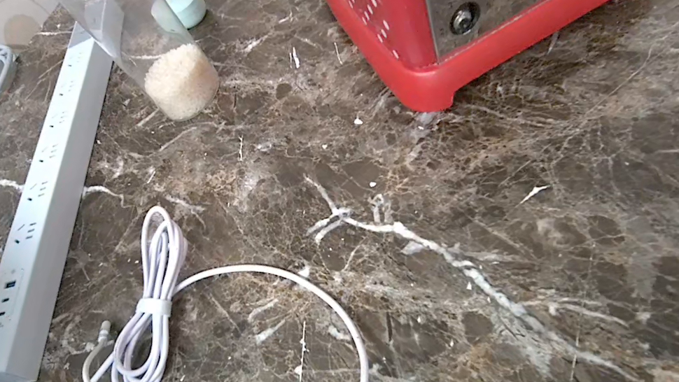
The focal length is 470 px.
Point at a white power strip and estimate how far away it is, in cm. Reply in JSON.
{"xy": [16, 320], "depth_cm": 37.0}
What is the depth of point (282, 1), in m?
0.474
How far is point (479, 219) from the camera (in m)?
0.288
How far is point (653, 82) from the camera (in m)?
0.283
